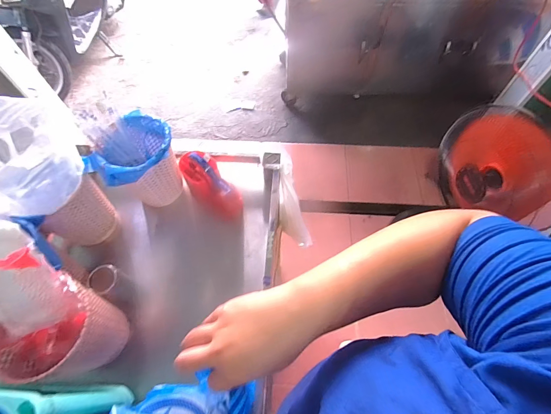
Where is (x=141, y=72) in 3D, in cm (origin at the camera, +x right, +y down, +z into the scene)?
(-102.8, -102.5, 226.9)

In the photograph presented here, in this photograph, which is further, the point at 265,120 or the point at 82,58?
the point at 82,58

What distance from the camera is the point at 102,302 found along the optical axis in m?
0.49

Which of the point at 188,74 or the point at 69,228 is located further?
the point at 188,74

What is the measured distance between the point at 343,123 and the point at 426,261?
1.97 meters

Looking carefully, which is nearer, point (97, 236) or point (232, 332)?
point (232, 332)

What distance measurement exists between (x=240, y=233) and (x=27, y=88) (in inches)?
55.61

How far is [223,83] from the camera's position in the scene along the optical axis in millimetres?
2218

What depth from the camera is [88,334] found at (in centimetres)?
43.0

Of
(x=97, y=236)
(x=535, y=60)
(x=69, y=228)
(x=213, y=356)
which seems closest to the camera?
(x=213, y=356)

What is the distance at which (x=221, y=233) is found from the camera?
2.249ft

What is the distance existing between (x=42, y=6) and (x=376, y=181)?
2151 millimetres

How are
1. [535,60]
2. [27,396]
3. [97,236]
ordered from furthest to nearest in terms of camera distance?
[535,60] → [97,236] → [27,396]

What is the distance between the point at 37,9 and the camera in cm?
165.8

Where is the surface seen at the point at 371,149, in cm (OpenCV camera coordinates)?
(56.6, -34.0, 175.5)

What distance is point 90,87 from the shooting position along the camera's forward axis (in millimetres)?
2148

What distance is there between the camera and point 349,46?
169.5 centimetres

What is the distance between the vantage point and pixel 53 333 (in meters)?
0.42

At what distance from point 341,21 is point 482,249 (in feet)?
5.55

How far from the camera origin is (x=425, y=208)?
1640mm

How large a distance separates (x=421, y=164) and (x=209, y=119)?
1.36 metres

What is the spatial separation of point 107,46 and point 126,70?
286 millimetres

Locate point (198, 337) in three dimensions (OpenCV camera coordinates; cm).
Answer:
(-7.7, 13.1, 29.9)
